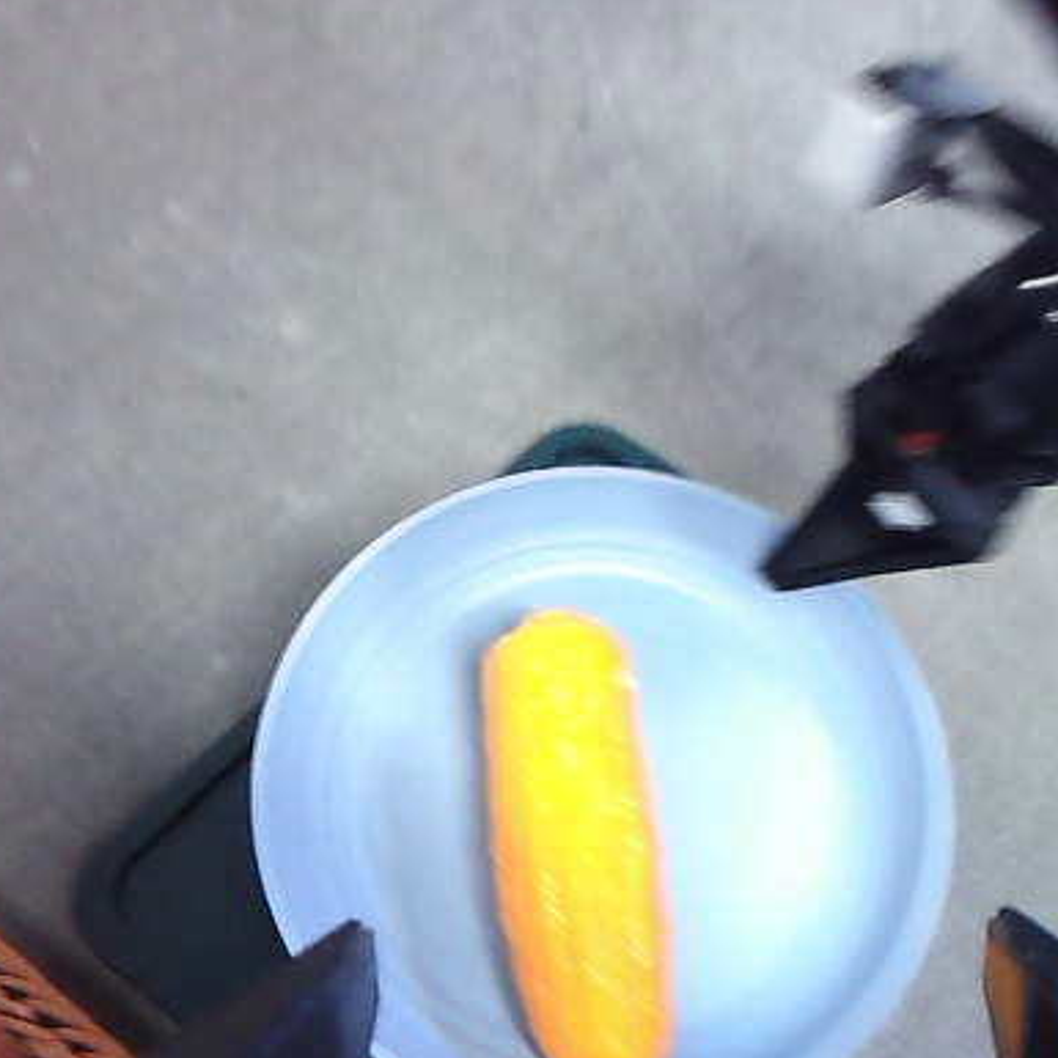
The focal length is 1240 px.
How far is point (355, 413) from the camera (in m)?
0.52
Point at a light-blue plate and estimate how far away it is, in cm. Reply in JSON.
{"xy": [790, 724], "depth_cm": 40.4}
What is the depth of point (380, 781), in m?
0.37
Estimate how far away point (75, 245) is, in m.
0.55
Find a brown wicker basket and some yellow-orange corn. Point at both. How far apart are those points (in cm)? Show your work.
Brown wicker basket: pixel (15, 1048), depth ≈ 32.7 cm
Yellow-orange corn: pixel (575, 847), depth ≈ 34.1 cm
Difference across the image ≈ 15.3 cm
Depth difference = 34.1 - 32.7 = 1.4 cm
Total distance = sqrt(difference across the image^2 + depth difference^2) = sqrt(15.3^2 + 1.4^2) = 15.4 cm
